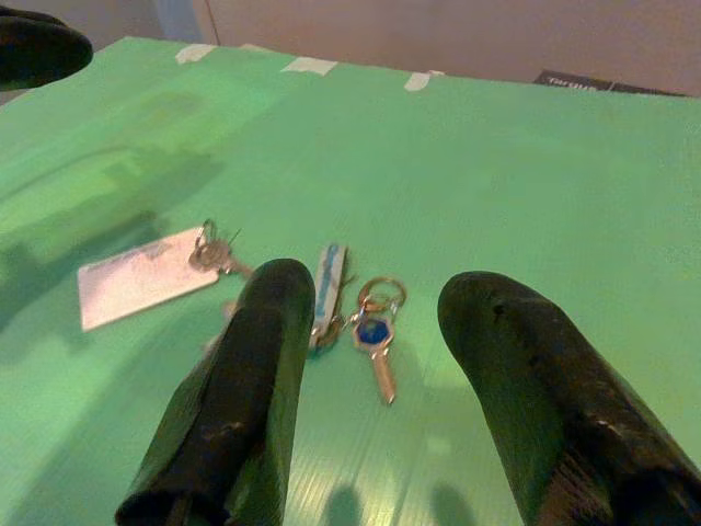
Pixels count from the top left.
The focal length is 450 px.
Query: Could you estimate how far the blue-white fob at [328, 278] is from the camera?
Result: Approximately 0.227 metres.
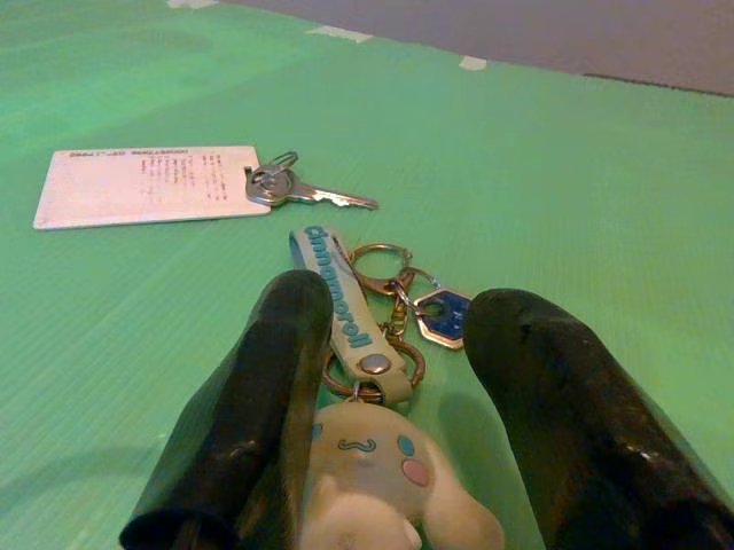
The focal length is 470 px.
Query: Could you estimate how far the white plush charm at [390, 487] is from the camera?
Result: Approximately 0.087 metres.
